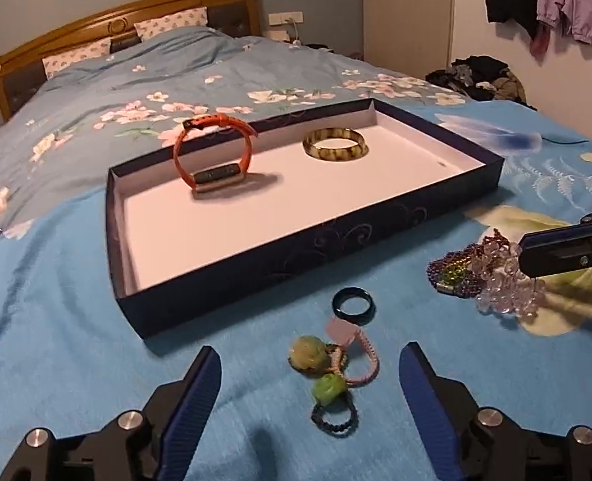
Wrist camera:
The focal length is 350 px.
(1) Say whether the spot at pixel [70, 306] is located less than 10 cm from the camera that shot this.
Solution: no
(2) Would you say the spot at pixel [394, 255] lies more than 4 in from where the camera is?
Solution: yes
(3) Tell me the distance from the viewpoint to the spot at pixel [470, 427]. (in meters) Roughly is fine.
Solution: 0.07 m
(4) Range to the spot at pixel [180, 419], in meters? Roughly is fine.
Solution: 0.08 m
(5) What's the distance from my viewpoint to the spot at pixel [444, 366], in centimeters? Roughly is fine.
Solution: 15 cm
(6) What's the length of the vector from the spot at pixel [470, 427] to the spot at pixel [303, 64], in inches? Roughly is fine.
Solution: 49 in
